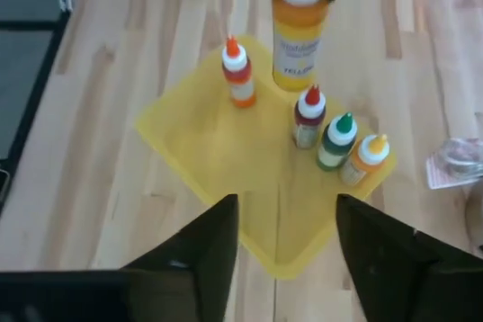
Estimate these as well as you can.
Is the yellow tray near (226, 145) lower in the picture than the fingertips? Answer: No.
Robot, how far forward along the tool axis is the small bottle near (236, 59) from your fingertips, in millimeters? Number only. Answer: 250
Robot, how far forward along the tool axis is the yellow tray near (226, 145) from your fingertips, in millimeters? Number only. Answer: 284
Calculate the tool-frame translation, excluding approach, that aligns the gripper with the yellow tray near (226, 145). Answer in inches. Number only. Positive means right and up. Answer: (-2.5, -2.6)
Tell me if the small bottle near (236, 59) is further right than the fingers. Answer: No.
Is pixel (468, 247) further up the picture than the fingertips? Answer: No.
